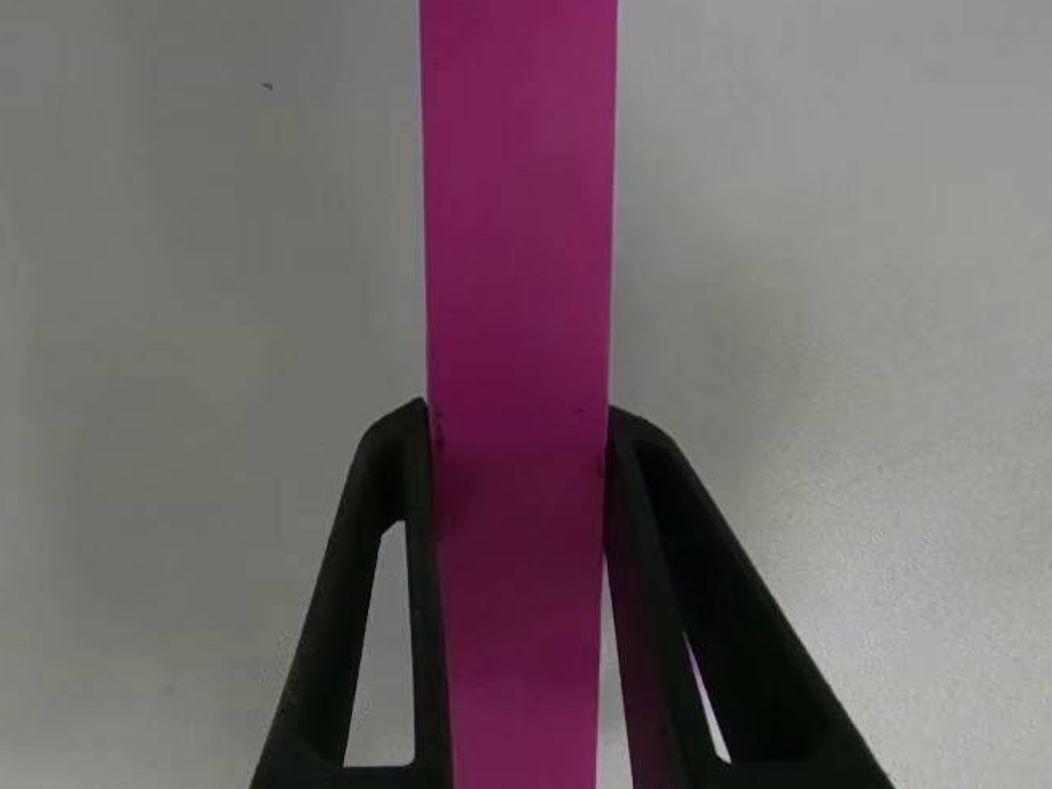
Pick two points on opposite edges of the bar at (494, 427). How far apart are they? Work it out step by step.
Real size: about 2.0 cm
Endpoints: (431, 427), (608, 427)
Apparent size = 608 - 431 = 177 px
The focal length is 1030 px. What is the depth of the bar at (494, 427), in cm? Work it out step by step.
Depth = focal length * real size / apparent size = 1030 * 2.0 / 177 = 11.6 cm
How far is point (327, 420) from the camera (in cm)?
15.1
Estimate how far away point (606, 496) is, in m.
0.121
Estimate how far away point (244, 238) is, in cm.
14.6
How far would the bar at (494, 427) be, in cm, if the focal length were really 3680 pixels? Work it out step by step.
Depth = focal length * real size / apparent size = 3680 * 2.0 / 177 = 41.6 cm
